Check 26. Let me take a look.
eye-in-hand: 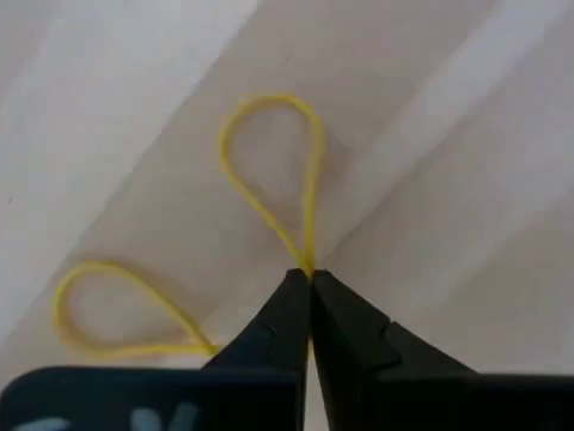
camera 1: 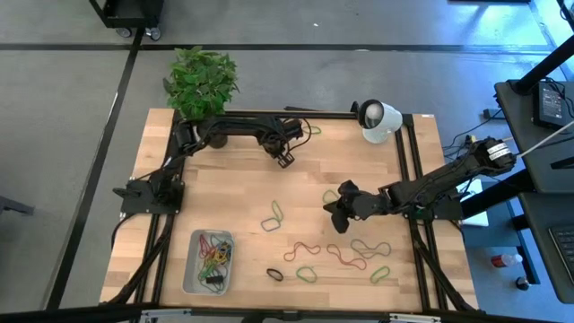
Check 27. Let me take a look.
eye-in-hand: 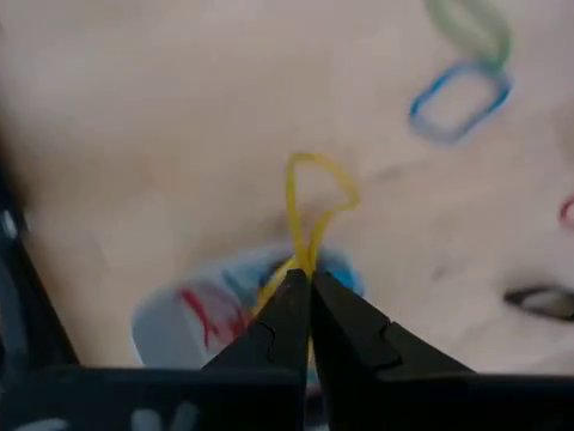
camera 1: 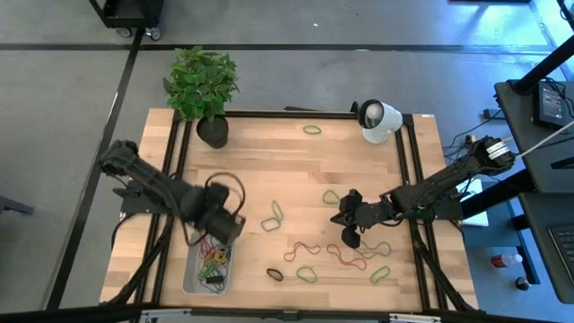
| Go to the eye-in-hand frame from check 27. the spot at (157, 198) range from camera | 28.9 centimetres. |
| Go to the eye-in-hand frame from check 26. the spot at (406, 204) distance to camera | 10.7 centimetres. |
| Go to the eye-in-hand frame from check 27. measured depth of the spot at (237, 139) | 28.4 centimetres. |
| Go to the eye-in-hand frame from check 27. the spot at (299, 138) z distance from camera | 28.6 centimetres. |
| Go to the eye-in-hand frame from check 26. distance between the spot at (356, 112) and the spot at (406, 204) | 2.8 centimetres. |
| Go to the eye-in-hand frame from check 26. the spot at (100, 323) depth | 12.2 centimetres. |
